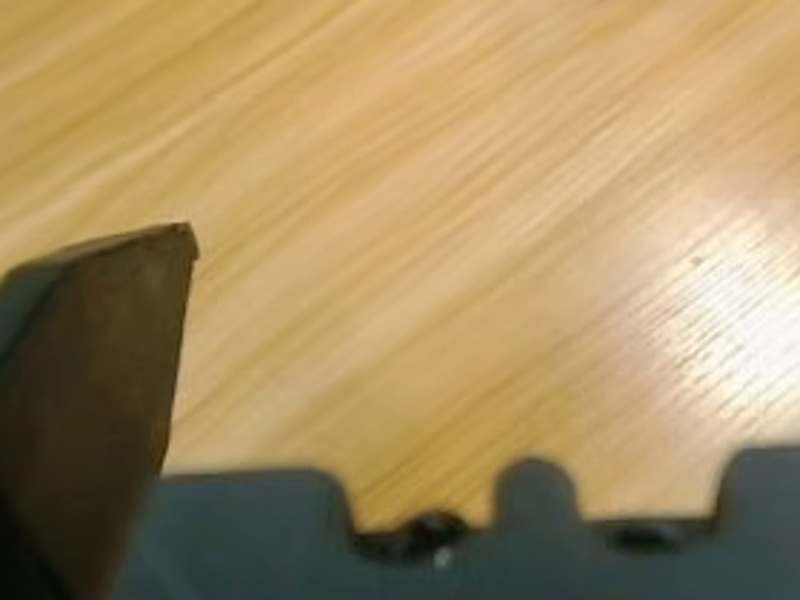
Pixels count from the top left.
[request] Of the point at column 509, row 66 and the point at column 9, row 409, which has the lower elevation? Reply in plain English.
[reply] Of the point at column 509, row 66 and the point at column 9, row 409, the point at column 509, row 66 is lower.
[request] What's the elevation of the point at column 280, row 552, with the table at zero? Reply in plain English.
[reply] The point at column 280, row 552 is 197mm above the table.
